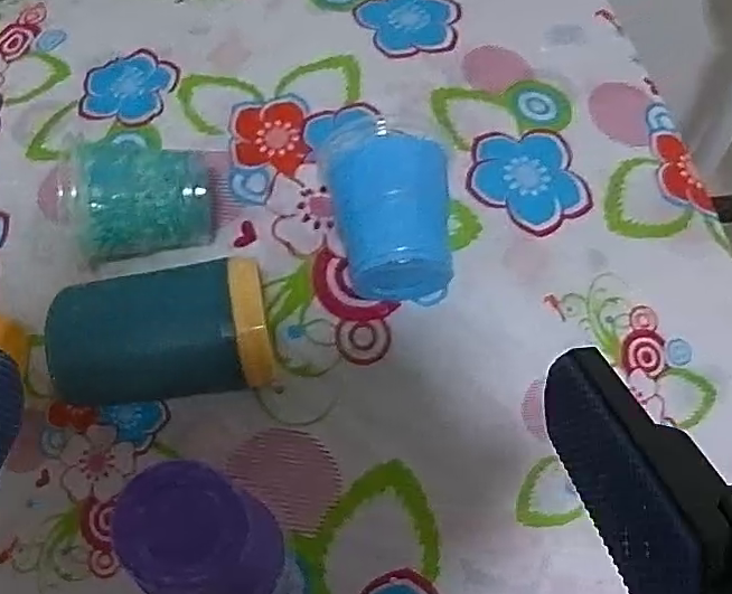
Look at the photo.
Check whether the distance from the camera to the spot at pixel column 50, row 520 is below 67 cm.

Yes

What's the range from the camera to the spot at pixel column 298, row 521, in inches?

Looks like 12.4 in.

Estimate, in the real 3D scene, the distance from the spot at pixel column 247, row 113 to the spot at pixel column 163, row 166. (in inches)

I get 4.5 in.

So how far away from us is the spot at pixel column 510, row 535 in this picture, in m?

0.313 m, roughly.

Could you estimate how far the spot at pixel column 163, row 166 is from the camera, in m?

0.353 m, roughly.

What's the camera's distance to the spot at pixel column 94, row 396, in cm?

Maybe 31.1 cm.

